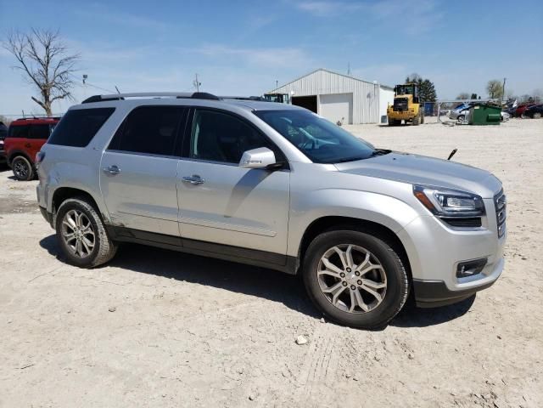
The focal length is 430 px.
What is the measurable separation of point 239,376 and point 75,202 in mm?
3009

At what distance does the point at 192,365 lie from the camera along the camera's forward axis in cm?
306

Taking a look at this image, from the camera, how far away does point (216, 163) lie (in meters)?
3.95

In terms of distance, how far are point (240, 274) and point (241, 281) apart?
0.20 m

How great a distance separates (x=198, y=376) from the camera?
2.94 m

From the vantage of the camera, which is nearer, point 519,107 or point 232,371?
point 232,371

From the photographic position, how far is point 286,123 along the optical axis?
4062 mm

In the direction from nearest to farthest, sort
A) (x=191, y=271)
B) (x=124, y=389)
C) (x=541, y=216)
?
(x=124, y=389) → (x=191, y=271) → (x=541, y=216)

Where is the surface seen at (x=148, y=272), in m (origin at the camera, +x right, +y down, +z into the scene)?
(-1.40, 0.78, 4.89)

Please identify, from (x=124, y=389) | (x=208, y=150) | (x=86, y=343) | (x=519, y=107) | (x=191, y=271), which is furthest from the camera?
(x=519, y=107)

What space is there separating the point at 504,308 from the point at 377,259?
1397 millimetres

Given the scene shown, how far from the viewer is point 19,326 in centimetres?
369

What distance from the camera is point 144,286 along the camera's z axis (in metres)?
4.50

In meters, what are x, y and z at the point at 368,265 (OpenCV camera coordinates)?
(0.76, 0.48, 3.38)

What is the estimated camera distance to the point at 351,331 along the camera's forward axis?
349cm

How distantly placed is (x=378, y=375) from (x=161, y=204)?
2.54 metres

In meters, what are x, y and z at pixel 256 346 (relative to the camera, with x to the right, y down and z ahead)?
(-0.11, 1.09, 3.30)

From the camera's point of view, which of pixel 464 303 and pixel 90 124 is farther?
pixel 90 124

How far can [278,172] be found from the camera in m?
3.66

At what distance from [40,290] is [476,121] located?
3476 centimetres

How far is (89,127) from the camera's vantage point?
4.91 metres

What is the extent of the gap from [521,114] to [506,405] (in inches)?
1978

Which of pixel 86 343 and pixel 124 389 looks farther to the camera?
pixel 86 343
